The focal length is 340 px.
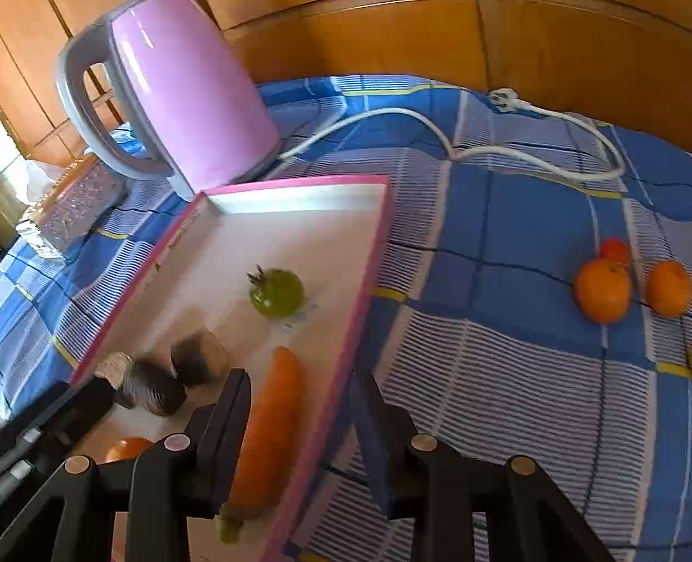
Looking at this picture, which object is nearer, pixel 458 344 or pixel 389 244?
pixel 458 344

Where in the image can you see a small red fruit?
[614,249]

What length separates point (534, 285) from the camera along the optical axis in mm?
198

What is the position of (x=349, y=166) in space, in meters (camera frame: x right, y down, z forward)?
(0.005, -0.107, 0.309)

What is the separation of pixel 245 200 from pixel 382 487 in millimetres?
278

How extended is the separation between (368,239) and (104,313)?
0.26m

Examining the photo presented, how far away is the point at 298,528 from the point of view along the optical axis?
13.2 centimetres

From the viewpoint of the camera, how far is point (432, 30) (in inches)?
12.69

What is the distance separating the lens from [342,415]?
0.17 m

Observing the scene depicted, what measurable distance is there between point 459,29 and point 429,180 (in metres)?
0.23

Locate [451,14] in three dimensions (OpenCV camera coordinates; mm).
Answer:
(138, -310, 298)

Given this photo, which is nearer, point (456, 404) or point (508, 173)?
point (456, 404)

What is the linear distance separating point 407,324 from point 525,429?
0.302 feet

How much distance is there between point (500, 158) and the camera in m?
0.26

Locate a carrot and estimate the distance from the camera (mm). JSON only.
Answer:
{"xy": [271, 431], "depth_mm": 145}

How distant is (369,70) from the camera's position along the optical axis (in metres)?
0.39

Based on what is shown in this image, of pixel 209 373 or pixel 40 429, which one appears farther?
pixel 209 373

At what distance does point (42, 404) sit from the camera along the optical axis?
0.375 feet

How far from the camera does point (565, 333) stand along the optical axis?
6.82 inches
